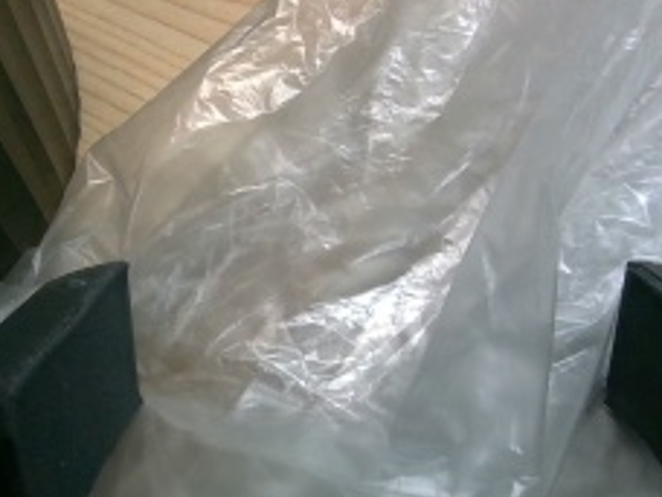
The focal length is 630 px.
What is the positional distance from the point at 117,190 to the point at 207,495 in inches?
2.53

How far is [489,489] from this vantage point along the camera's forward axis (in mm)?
83

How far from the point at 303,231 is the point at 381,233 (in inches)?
0.49

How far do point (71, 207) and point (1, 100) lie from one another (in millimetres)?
28

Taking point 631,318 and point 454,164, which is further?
point 454,164

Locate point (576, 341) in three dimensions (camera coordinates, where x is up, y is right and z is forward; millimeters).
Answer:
(-14, 36, 93)

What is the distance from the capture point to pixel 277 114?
13.0cm

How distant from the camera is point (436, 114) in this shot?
11.7 centimetres

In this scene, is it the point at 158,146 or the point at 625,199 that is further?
the point at 158,146

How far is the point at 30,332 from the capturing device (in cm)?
7.0

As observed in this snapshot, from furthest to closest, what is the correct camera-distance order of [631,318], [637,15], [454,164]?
[637,15]
[454,164]
[631,318]

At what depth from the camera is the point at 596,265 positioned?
3.85 inches

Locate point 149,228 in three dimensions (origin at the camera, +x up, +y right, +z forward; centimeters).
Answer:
(0.4, -3.3, 11.4)

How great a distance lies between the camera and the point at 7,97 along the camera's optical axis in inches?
3.89

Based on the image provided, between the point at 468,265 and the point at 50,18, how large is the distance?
0.299ft

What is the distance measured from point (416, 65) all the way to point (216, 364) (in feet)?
0.235

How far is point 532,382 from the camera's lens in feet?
0.295

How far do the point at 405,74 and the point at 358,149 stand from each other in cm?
2.4

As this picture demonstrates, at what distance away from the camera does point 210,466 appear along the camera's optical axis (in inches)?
3.30

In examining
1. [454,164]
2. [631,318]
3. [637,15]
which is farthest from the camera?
[637,15]

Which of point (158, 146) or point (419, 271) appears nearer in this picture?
point (419, 271)

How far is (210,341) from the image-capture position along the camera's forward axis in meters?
0.093

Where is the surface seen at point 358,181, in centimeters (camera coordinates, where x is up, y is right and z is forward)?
(1.1, 0.5, 10.6)
